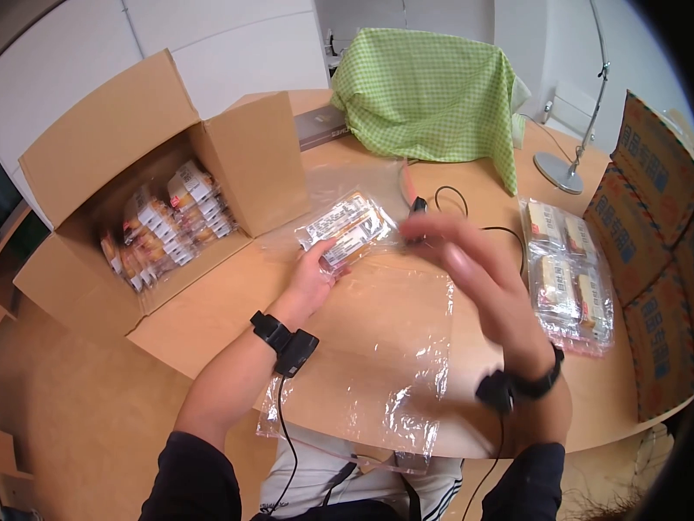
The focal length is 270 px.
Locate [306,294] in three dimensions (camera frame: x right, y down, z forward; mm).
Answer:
(-58, 50, 381)

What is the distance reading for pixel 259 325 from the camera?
0.358m

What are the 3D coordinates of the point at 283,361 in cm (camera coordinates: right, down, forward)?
(-8.5, 14.0, 34.3)

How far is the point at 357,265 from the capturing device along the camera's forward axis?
1.555 feet

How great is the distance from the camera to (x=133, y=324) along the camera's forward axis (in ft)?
1.289

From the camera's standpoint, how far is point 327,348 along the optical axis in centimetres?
40.6

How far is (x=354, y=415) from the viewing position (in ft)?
1.096

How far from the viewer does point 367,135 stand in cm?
67.7

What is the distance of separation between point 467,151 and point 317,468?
0.862 meters

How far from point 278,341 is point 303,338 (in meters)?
0.037

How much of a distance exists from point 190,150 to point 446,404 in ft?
2.177

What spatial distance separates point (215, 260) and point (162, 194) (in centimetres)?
18.2

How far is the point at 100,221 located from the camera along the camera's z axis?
0.372 metres

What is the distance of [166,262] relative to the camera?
464 mm

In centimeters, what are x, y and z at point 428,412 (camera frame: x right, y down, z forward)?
(12.3, 21.3, 32.5)

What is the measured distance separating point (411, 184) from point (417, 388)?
0.430 m

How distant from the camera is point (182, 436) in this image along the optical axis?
228 millimetres
